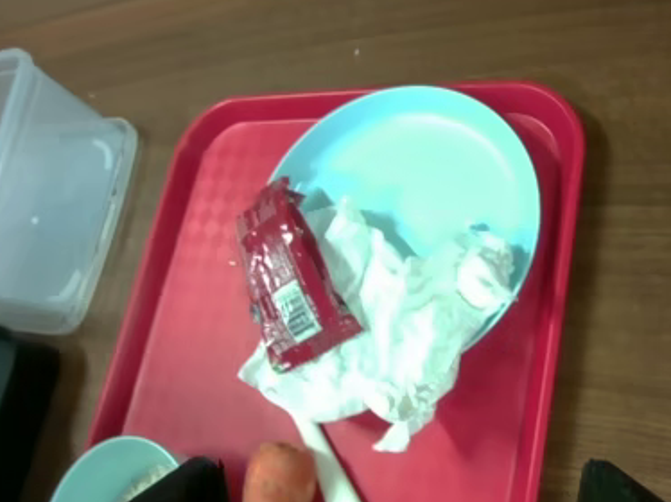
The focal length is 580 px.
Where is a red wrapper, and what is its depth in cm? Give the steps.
Pixel: (302, 312)
Opposite edges: (250, 290), (322, 258)
Apparent span = √((322 - 250)² + (290 - 258)²) = 79 px
Actual span ≈ 4.6 cm
Depth = focal length · actual span / apparent span = 580 · 4.6 / 79 = 33.8 cm
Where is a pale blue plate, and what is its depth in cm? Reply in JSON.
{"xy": [413, 151], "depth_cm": 36.9}
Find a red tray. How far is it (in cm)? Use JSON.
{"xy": [449, 492], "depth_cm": 30.3}
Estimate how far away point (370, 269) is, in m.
0.34
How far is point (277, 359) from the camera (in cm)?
32.6
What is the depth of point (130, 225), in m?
0.46
